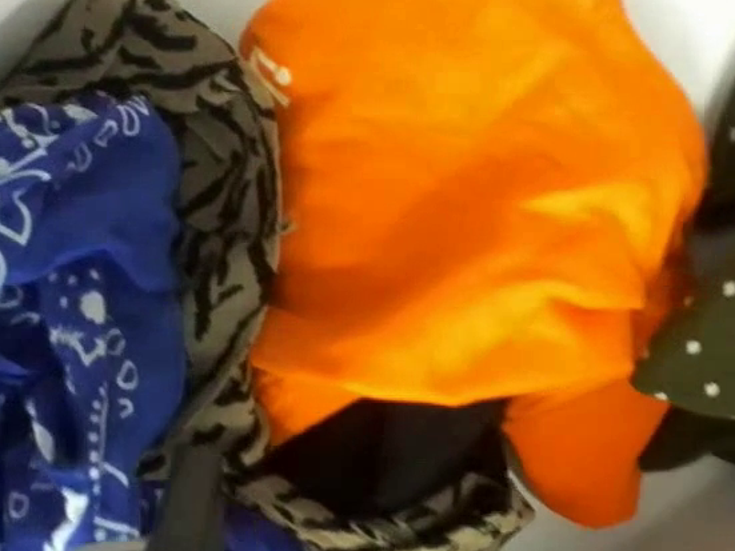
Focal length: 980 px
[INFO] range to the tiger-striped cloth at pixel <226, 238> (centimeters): 27.0
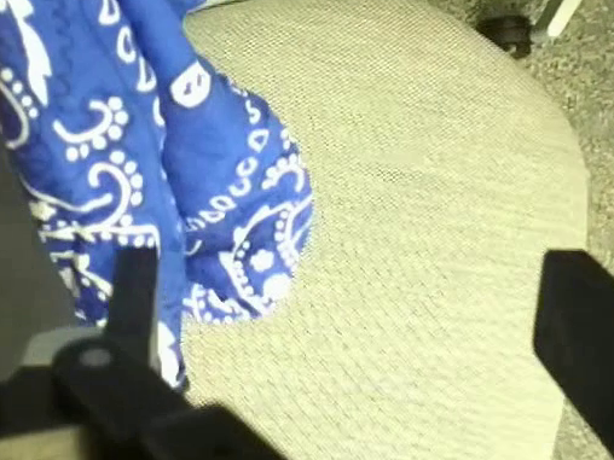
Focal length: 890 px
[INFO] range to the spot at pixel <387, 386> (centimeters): 65.3
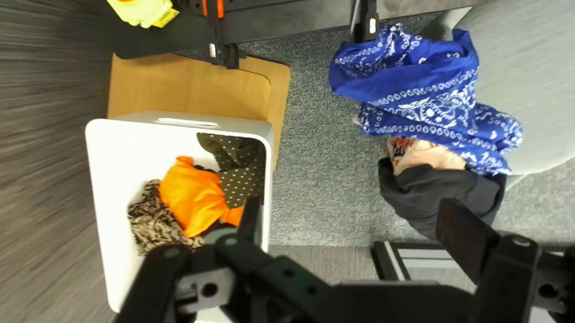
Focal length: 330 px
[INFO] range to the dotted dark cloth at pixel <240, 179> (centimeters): 60.6
